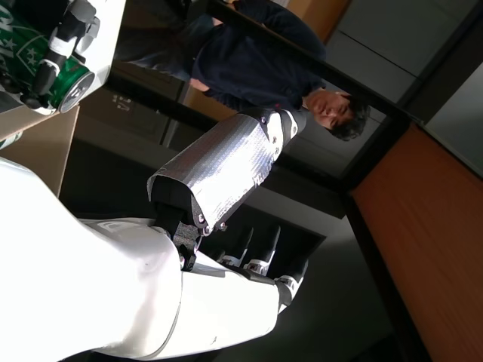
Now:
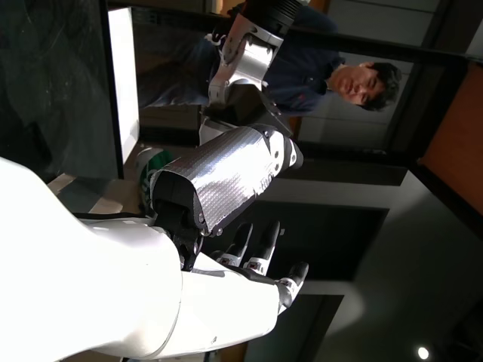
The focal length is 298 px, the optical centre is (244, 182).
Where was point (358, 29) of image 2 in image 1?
[350, 66]
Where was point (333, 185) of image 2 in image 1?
[284, 199]
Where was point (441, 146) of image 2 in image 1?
[371, 185]
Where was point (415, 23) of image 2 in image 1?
[399, 80]
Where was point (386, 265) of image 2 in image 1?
[308, 287]
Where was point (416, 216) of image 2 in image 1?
[347, 251]
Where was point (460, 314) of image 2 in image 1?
[357, 350]
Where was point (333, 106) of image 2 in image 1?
[307, 127]
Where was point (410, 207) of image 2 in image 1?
[345, 241]
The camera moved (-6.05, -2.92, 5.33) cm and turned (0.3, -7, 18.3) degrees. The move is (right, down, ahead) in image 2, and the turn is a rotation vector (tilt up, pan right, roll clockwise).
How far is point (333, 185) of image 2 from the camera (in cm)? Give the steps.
In image 1: (284, 199)
Lens distortion: small
With the camera's turn undone = (284, 199) rotated by (-0.3, 7, -18.3) degrees = (325, 181)
Parallax in x = 325 − 333 = -8 px, too small to triangulate
Depth ≈ 254.4 cm
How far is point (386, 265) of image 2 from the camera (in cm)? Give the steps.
In image 1: (308, 287)
Lens distortion: small
With the camera's turn undone = (308, 287) rotated by (-0.3, 7, -18.3) degrees = (379, 261)
Parallax in x = 379 − 386 = -7 px, too small to triangulate
Depth ≈ 329.4 cm
